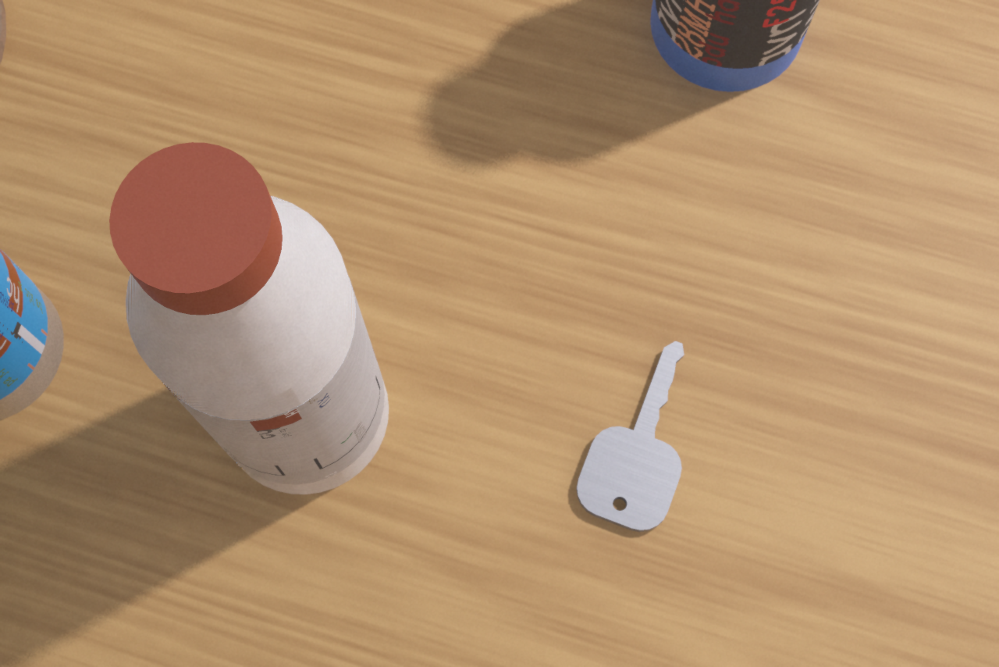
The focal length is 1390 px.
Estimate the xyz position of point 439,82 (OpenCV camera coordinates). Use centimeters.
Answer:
(-1.9, -7.8, 43.0)

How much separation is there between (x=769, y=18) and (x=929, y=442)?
128 mm

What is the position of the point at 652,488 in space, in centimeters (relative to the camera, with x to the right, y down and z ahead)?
(4.3, 4.3, 38.8)

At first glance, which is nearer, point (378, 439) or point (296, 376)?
point (296, 376)

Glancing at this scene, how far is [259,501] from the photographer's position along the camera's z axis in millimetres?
391

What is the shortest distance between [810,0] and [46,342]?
23.5 centimetres

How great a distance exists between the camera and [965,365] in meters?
0.402

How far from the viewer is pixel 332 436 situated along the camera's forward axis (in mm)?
345

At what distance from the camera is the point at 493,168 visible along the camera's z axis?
42.1 centimetres

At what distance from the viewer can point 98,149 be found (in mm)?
424

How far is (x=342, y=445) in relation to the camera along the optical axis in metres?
0.358

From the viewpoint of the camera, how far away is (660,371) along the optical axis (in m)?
0.398

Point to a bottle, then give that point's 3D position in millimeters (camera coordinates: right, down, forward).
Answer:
[248, 318], at (-49, -3, 273)

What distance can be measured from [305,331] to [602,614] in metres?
0.140

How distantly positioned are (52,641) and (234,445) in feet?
0.302

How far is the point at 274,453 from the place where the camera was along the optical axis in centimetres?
33.9

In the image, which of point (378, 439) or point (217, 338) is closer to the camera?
point (217, 338)

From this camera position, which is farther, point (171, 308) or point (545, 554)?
point (545, 554)
